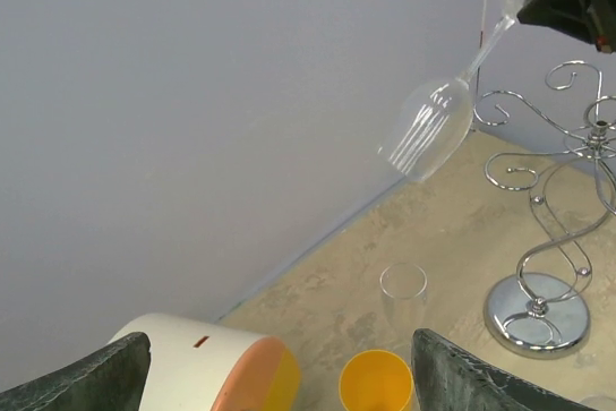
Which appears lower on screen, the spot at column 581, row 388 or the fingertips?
In the shot, the spot at column 581, row 388 appears lower than the fingertips.
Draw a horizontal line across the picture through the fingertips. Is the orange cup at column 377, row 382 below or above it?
In the picture, the orange cup at column 377, row 382 is below the fingertips.
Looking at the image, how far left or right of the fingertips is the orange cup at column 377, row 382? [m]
0.100 metres to the right to line up with the orange cup at column 377, row 382.
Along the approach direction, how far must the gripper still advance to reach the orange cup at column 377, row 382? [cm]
17.7 centimetres from the fingertips.
